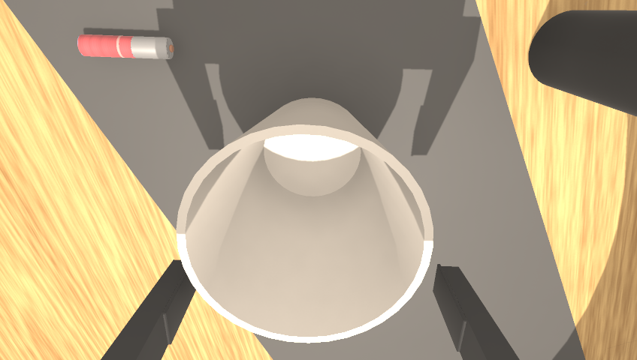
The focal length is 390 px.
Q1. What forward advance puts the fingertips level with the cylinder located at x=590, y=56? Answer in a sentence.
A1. The forward offset of the cylinder located at x=590, y=56 from the gripper's fingertips along the approach axis is 3.0 centimeters.

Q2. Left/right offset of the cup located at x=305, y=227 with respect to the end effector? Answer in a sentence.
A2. Compared with the fingertips, the cup located at x=305, y=227 sits off to the side by 0.6 centimeters left.

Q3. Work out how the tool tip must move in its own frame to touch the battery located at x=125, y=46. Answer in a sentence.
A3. To touch the battery located at x=125, y=46, the robot must shift its gripper 9.4 centimeters left, 8.4 centimeters up and 6.9 centimeters forward.

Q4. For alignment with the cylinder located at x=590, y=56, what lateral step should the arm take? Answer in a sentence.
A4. The lateral move that lines the hand up with the cylinder located at x=590, y=56 is 10.8 centimeters right.

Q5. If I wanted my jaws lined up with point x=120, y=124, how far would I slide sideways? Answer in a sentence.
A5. The side-to-side move that centers the gripper on point x=120, y=124 is 11.1 centimeters left.

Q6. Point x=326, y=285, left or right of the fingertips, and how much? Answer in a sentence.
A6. With respect to the gripper tips, the lateral displacement of point x=326, y=285 is 0.4 centimeters right.

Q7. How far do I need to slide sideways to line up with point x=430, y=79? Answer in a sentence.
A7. The side offset from the fingertips to point x=430, y=79 works out to 6.0 centimeters right.

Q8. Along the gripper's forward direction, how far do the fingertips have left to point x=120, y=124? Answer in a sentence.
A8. Only counting the approach direction, point x=120, y=124 is forward of the fingertip plane by 8.1 centimeters.

